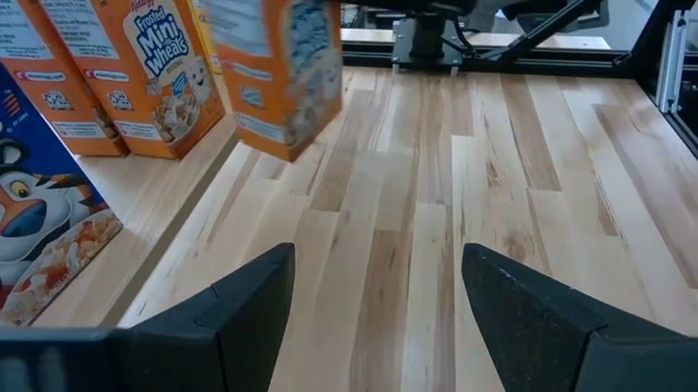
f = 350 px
### In this photo, is the blue cereal box @ 59,222 on the right or the left side of the gripper?
Left.

### Relative to the orange box @ 275,34, tell me if the blue cereal box @ 59,222 is right or left in the image.
Left.

### Would the gripper's fingertips be past the orange box @ 275,34 after a 5 cm push forward? (Y/N)
N.

### If the orange box @ 275,34 were slid to the blue cereal box @ 59,222, which way would it move in the image, down or up?
Down.

